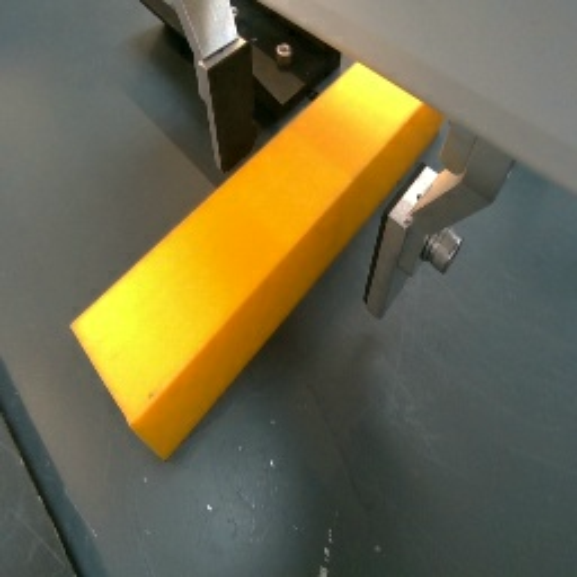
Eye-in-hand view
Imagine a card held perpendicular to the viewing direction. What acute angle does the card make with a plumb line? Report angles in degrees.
58
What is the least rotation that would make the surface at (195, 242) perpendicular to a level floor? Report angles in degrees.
89
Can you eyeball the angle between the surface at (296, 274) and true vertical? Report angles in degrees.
1
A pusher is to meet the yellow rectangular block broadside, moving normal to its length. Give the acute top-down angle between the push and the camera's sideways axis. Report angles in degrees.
44
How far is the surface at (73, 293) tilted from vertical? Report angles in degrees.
90
